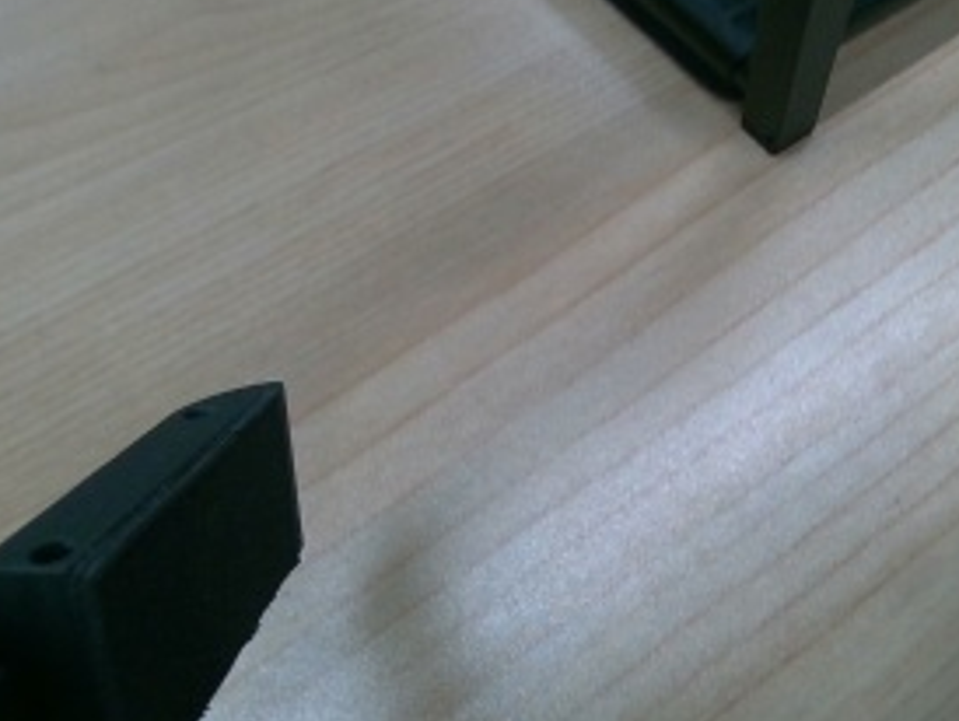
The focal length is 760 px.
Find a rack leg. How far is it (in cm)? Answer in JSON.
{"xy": [796, 40], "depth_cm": 14.7}
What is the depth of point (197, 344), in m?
0.17
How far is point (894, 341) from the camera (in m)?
0.15
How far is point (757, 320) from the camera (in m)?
0.16
